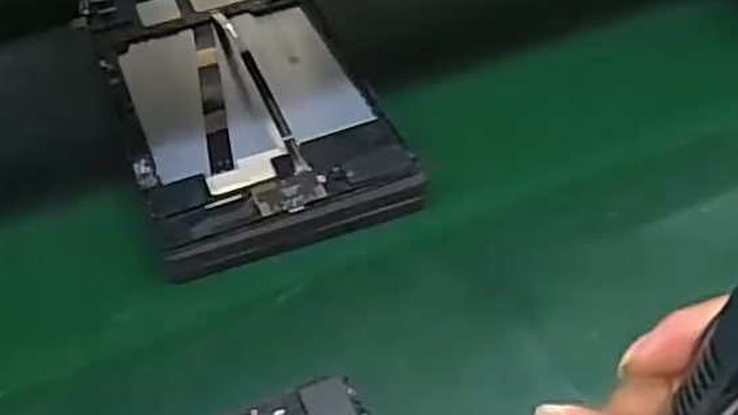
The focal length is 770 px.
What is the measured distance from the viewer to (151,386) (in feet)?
1.198

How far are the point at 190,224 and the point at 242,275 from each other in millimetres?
39

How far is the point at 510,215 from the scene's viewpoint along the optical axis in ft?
1.449

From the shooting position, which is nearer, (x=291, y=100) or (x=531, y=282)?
(x=531, y=282)

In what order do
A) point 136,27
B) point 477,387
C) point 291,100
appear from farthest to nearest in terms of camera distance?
point 136,27 → point 291,100 → point 477,387

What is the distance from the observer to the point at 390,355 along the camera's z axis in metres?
0.375

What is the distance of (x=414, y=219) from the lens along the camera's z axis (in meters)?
0.443

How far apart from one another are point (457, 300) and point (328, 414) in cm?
9.8

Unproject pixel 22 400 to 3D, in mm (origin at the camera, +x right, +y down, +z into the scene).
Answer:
(-167, 94, 354)

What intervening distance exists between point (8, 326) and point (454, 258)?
0.236 meters

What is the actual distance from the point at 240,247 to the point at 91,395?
10.6 centimetres

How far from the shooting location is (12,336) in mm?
376

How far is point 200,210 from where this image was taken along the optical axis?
1.343ft

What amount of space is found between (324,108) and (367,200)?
6.9 centimetres

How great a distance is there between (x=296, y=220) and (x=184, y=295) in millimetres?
72

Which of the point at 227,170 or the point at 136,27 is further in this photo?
the point at 136,27

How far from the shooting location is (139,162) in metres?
0.431

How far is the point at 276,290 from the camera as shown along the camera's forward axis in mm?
404

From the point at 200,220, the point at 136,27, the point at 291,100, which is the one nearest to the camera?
the point at 200,220

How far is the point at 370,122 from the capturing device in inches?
17.87

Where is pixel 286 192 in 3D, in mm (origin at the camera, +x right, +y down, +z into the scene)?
(-46, -8, 417)

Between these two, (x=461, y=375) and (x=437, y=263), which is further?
(x=437, y=263)

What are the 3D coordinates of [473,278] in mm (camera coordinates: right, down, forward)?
(52, 36, 404)
